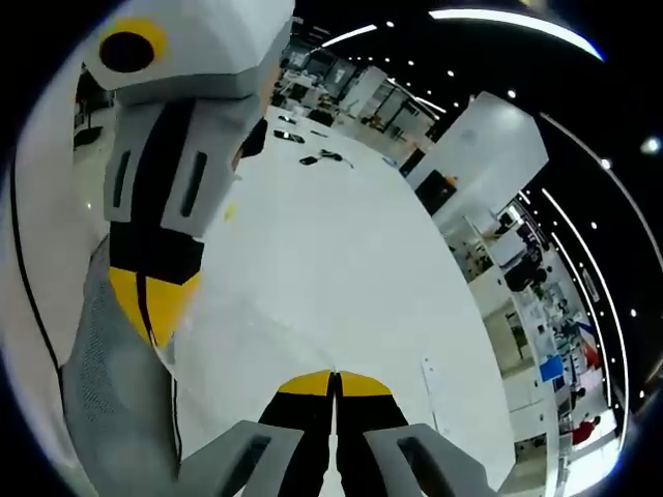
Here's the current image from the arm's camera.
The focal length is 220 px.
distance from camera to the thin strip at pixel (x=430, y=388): 47.8 cm
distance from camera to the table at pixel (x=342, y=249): 62.2 cm
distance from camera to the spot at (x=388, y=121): 485.4 cm
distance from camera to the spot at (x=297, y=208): 62.9 cm
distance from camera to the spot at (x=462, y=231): 265.4 cm
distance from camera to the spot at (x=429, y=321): 63.8 cm
